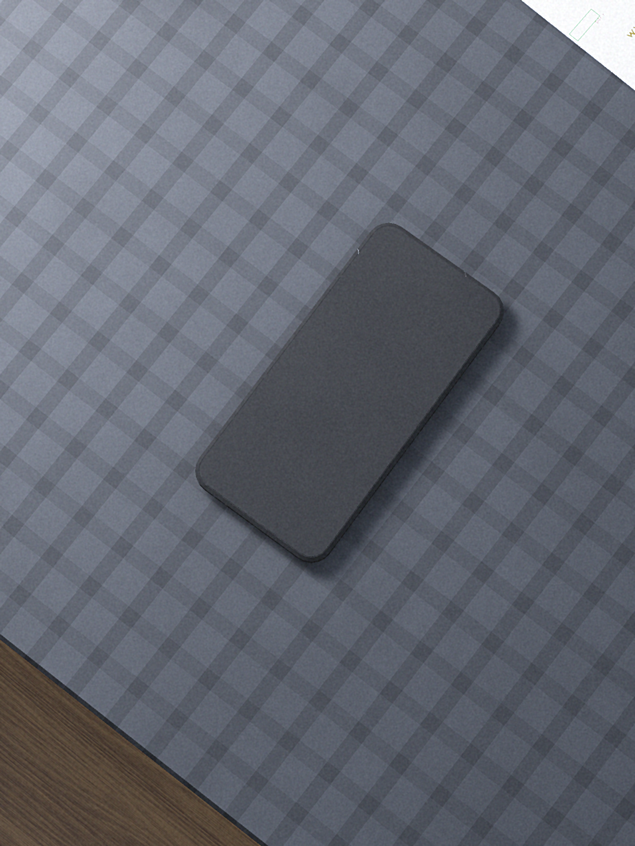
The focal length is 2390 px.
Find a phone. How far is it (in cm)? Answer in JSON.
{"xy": [349, 392], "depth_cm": 104.2}
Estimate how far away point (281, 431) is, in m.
1.039
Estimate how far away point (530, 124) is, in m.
1.071
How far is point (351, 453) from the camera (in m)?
1.037
